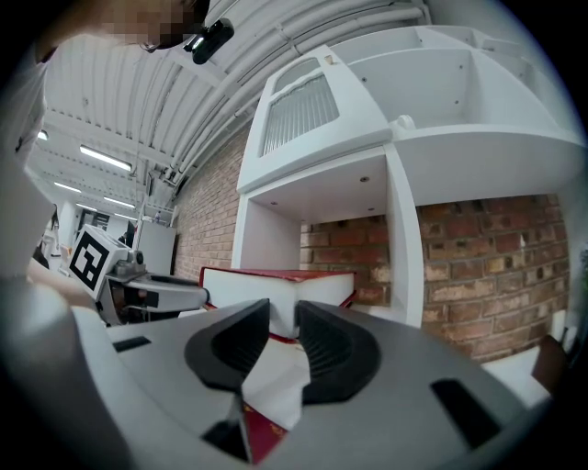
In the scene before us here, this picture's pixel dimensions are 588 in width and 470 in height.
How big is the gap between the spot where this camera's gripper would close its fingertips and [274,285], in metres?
0.01

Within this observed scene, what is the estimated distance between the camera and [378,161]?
148 millimetres

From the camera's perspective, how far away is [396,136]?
0.12 m

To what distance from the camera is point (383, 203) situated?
0.830 ft

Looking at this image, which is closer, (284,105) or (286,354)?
(284,105)

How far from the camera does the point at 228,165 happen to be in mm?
1143

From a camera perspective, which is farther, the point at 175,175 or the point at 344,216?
the point at 175,175

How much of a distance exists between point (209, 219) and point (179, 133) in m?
1.74

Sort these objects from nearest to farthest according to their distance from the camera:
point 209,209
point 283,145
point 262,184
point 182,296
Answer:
point 182,296 < point 283,145 < point 262,184 < point 209,209

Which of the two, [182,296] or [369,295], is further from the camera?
[369,295]

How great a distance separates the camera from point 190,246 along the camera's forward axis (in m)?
1.32

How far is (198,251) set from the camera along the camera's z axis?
1.14 meters

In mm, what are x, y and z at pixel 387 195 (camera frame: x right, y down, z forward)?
(174, -69, 208)

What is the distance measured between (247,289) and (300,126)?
0.28 metres

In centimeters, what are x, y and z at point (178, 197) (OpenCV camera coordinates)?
(-239.8, -80.2, 253.5)

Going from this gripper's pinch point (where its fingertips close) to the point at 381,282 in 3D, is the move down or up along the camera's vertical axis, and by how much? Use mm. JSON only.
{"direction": "down", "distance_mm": 86}

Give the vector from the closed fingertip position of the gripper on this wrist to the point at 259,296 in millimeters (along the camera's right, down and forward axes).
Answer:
(-18, 2, 7)

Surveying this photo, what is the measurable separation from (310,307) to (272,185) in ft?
0.69

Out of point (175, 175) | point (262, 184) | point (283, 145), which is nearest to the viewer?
point (283, 145)

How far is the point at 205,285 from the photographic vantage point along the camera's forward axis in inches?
6.58

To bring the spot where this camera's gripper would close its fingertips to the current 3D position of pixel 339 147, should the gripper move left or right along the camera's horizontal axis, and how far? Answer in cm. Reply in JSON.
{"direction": "right", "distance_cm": 7.6}

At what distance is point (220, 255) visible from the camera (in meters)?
0.88

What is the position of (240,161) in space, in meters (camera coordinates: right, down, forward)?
(-0.387, -0.595, 1.017)

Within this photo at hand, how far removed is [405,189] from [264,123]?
0.35 metres

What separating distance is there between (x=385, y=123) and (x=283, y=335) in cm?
25.1

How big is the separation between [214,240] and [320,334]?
107.7 cm

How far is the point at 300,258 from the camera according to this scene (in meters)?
0.52
